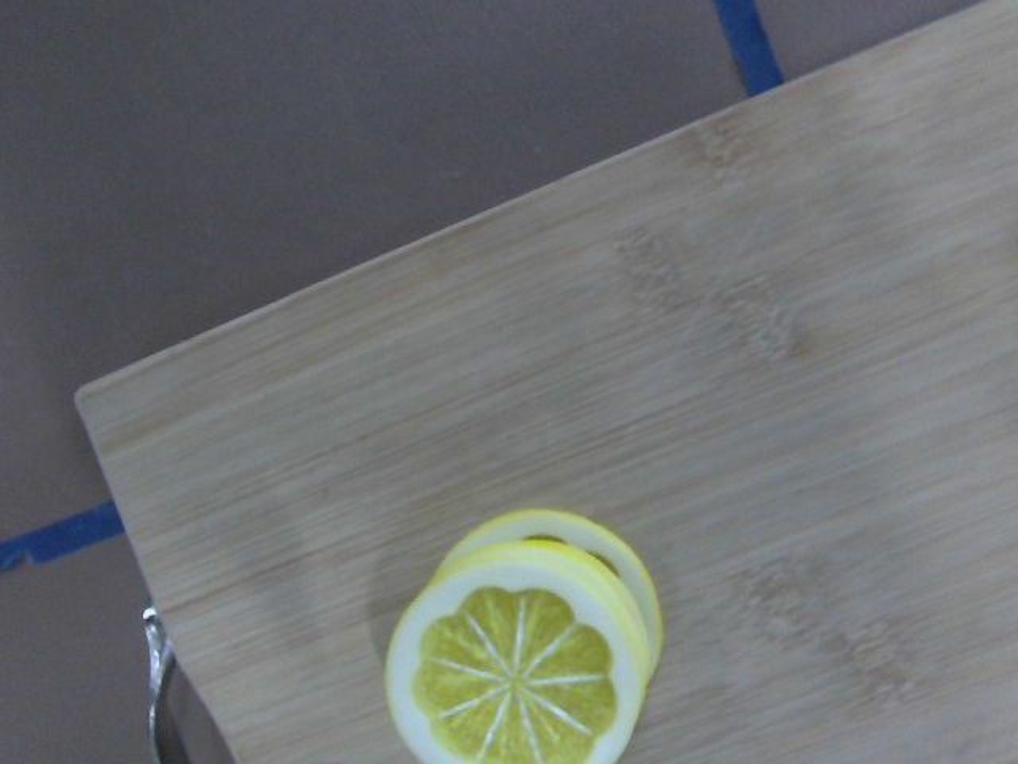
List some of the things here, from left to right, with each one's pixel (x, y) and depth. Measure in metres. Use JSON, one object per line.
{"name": "shiny metal object", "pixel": [164, 651], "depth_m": 0.213}
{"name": "yellow lemon slice", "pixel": [517, 651], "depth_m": 0.176}
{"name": "yellow lemon slice", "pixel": [578, 532], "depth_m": 0.193}
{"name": "wooden cutting board", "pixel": [769, 344], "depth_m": 0.197}

